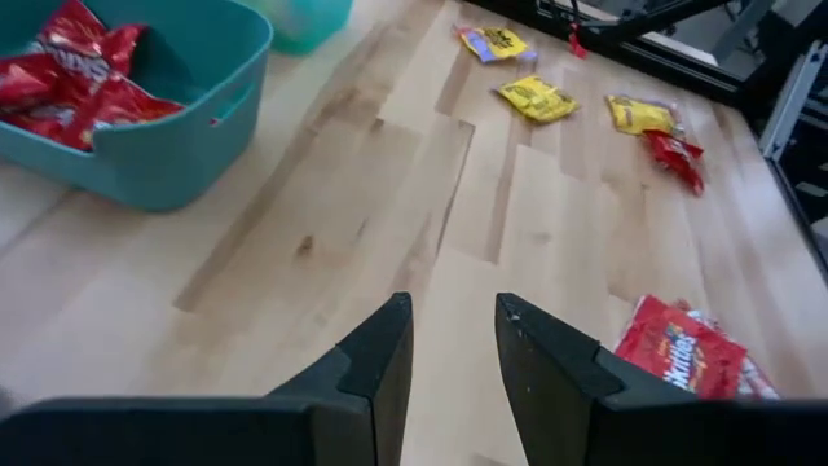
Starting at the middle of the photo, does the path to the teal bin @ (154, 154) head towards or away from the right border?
away from
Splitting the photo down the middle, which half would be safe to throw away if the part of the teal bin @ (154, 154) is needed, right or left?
right
